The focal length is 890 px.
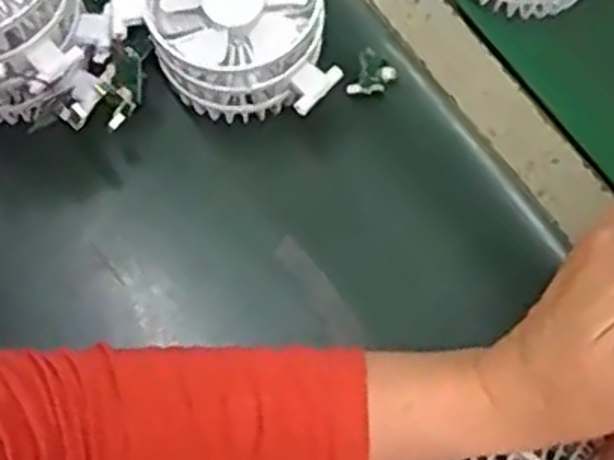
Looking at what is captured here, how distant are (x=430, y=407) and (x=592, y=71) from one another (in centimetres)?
28.4

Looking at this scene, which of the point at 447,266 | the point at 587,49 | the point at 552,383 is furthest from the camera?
the point at 587,49

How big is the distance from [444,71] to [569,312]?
0.199 m

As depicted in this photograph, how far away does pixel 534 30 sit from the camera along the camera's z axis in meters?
0.567

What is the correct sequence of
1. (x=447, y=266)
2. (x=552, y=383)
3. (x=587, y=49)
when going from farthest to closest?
(x=587, y=49) → (x=447, y=266) → (x=552, y=383)

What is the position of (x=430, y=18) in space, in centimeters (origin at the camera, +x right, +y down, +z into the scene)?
(7.2, -12.4, 51.9)

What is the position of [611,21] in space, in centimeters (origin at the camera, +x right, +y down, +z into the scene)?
(18.8, -12.9, 55.4)

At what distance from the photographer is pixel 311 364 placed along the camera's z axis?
0.389 meters

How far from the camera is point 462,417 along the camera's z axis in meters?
0.370

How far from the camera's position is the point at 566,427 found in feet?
1.165

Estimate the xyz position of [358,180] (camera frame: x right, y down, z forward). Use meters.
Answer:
(0.028, -0.028, 0.485)

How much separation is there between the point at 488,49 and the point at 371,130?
0.291 feet

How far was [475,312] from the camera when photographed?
18.30 inches

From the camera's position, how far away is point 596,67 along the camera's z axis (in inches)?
21.98

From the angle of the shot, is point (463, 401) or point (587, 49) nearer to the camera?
point (463, 401)

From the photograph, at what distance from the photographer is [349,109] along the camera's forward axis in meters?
0.492

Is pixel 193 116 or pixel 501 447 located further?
pixel 193 116

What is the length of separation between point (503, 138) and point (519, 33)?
0.108 metres

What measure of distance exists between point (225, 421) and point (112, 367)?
0.178ft

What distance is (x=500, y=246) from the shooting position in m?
0.468

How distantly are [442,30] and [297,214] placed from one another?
0.461 feet

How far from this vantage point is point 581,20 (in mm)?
559
